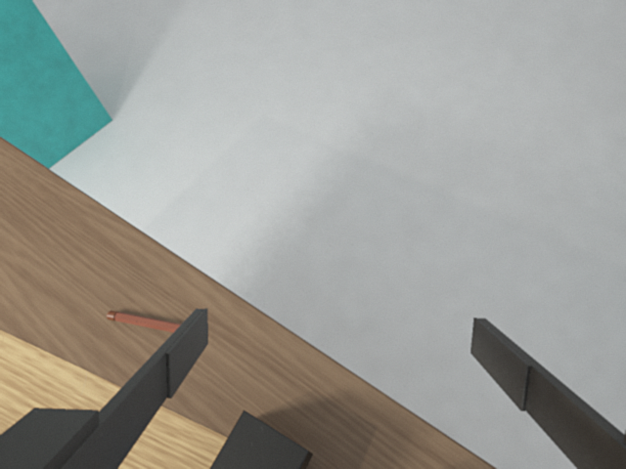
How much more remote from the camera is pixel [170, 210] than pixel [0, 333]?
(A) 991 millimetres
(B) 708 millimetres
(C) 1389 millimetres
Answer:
A
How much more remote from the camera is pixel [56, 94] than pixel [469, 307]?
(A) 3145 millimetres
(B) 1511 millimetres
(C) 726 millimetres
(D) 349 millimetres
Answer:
D
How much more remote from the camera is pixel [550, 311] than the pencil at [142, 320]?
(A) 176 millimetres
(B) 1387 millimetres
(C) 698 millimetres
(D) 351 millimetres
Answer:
C
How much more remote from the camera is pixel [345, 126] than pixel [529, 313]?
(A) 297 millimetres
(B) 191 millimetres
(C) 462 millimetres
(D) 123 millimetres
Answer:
C
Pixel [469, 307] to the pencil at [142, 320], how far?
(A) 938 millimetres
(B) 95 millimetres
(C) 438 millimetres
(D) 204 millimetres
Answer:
A
